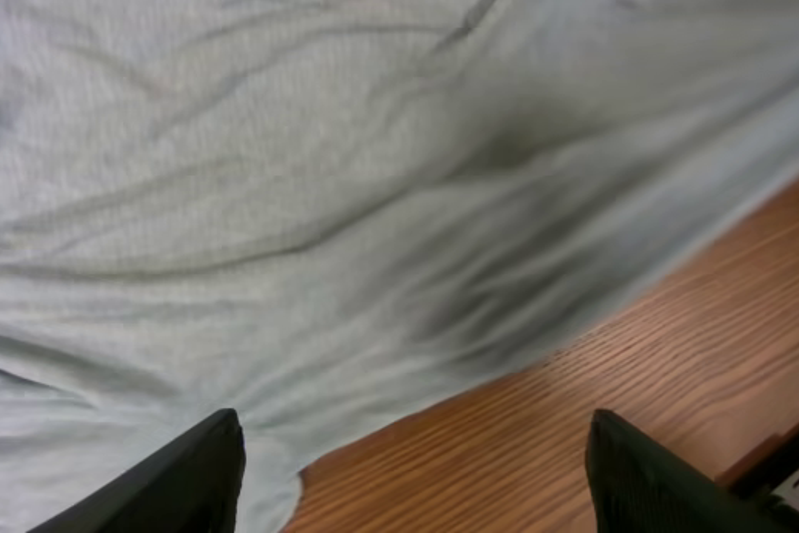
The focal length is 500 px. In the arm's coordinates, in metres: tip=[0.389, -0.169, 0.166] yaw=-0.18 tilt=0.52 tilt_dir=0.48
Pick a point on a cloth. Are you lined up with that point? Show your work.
Cloth: at (304, 191)
Spot straight below the gripper: (274, 275)
Offset right in the picture ≈ 0.016 m
Offset up in the picture ≈ 0.042 m
Picture right, in the arm's axes = (cos(yaw), sin(yaw)) = (cos(-0.18), sin(-0.18)) = (0.984, -0.179)
Picture up, in the arm's axes = (-sin(yaw), cos(yaw)) = (0.179, 0.984)
Move = offset right * picture right + offset up * picture up = 0.016 * (0.984, -0.179) + 0.042 * (0.179, 0.984) = (0.023, 0.038) m
New position = tip + move = (0.389, -0.169) + (0.023, 0.038) = (0.412, -0.131) m
Length of the move = sqrt(0.023^2 + 0.038^2) = 0.044 m
Lined up (within 0.02 m)? 0.044 >= 0.02, so no
